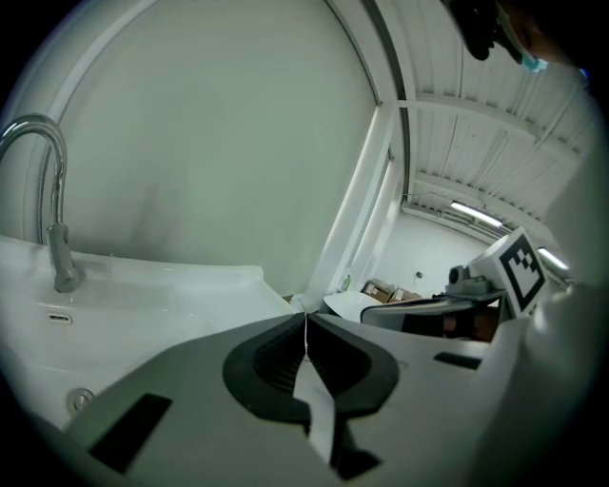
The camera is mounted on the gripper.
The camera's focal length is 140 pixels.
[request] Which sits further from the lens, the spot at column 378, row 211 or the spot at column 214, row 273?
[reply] The spot at column 378, row 211.
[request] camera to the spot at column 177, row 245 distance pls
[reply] Approx. 41.8 centimetres.
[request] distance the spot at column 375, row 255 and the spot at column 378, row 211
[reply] Approx. 116.0 centimetres.
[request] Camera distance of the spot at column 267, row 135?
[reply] Approx. 51.2 centimetres.
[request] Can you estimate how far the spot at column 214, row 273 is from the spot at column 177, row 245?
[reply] Approx. 22.7 centimetres.
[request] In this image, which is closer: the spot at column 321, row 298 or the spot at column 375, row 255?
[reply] The spot at column 321, row 298.
